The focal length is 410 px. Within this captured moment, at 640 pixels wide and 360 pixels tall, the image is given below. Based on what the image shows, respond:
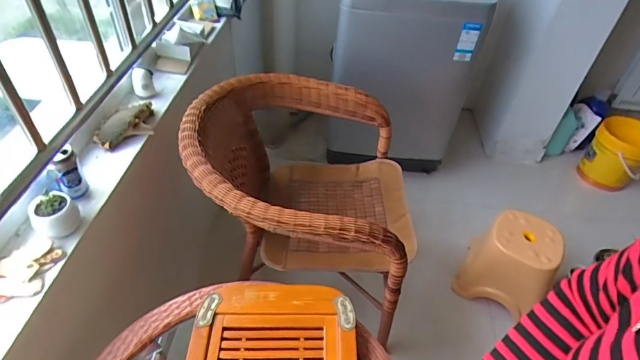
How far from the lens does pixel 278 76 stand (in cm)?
124.8

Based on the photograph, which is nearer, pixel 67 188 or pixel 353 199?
pixel 67 188

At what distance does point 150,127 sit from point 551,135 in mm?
1915

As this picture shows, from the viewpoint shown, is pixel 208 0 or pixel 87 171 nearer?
pixel 87 171

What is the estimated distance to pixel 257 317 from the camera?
30.23 inches

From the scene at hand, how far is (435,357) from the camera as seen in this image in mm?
1425

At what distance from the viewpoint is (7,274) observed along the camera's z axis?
0.72 meters

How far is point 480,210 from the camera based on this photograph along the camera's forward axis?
81.30 inches

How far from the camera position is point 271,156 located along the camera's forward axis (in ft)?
7.33

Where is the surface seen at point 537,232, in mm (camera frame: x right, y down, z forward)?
(748, 180, 1393)

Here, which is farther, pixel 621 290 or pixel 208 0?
pixel 208 0

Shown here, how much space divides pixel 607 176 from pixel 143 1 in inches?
85.45

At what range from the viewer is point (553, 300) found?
40.1 centimetres

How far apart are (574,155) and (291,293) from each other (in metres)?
1.99

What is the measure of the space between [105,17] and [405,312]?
1368 mm

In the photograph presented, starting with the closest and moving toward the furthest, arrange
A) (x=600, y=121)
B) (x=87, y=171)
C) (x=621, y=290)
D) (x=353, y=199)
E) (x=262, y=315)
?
(x=621, y=290), (x=262, y=315), (x=87, y=171), (x=353, y=199), (x=600, y=121)

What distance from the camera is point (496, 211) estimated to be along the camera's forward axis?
2.08 m

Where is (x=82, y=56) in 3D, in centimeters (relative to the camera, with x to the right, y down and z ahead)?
(-52.8, -27.4, 90.1)

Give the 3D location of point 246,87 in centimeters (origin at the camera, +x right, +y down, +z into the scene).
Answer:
(-22.1, -27.5, 121.2)

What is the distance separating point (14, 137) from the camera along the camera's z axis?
0.80 metres

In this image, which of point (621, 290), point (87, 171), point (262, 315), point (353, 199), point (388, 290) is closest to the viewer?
point (621, 290)

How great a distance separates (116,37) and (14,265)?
739 mm

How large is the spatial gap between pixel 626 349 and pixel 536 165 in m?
2.13
